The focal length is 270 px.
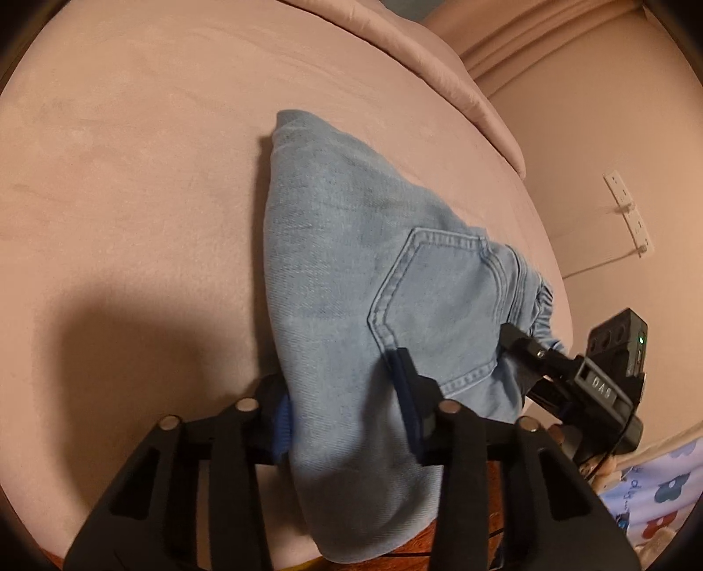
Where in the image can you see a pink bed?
(131, 175)

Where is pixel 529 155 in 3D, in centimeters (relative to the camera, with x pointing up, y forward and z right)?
(67.9, 102.9, 91.0)

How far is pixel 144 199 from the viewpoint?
0.077 m

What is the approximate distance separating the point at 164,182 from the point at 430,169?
9.28 inches

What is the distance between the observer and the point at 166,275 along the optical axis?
0.077 m

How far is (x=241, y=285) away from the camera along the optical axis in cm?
9.6

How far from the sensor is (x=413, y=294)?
143 mm

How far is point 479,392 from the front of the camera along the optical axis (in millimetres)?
164

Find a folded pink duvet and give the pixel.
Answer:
(418,57)

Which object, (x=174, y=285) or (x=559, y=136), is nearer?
(x=174, y=285)

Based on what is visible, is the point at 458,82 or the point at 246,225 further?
the point at 458,82

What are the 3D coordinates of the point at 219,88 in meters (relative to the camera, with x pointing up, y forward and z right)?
(0.122, 0.116, -0.081)

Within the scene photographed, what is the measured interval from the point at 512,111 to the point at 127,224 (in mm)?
1712

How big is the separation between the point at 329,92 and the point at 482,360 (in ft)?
0.815

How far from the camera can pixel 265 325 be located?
0.098 metres

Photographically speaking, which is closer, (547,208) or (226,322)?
(226,322)

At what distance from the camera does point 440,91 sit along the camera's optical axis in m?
0.499

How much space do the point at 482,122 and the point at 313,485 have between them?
82.9 cm

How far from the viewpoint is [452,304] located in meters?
0.159

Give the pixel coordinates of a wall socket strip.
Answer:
(628, 211)
